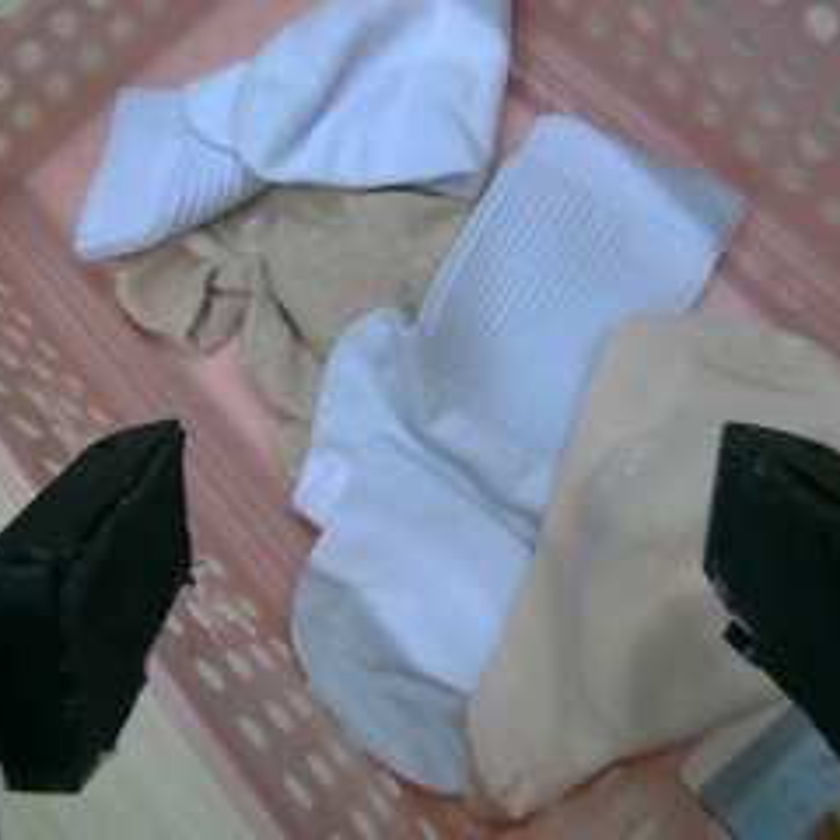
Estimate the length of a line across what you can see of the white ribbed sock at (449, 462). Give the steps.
Real size ≈ 18.3 cm
Edge pixels: (331, 704), (608, 139)
Size in the image = √((608 - 331)² + (704 - 139)²) = 629 px
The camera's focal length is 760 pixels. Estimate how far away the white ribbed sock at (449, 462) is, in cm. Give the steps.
Depth = focal length × real size / size in the image = 760 × 18.3 / 629 = 22.1 cm
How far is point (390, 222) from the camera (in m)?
0.232
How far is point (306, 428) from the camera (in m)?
0.228
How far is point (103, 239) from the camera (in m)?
0.245
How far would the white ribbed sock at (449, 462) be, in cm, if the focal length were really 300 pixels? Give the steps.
Depth = focal length × real size / size in the image = 300 × 18.3 / 629 = 8.7 cm
